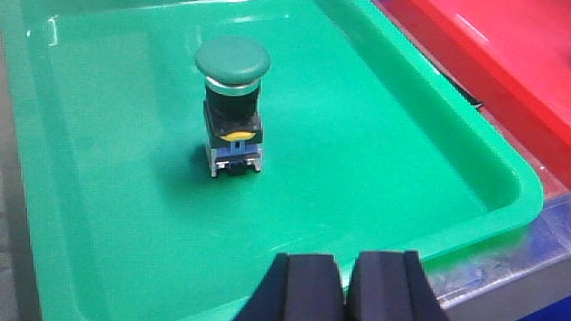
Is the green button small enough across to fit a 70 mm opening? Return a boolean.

true

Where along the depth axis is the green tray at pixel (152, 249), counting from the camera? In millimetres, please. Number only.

279

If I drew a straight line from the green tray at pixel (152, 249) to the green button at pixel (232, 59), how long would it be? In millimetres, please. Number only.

104

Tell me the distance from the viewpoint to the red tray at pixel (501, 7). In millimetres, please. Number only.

540

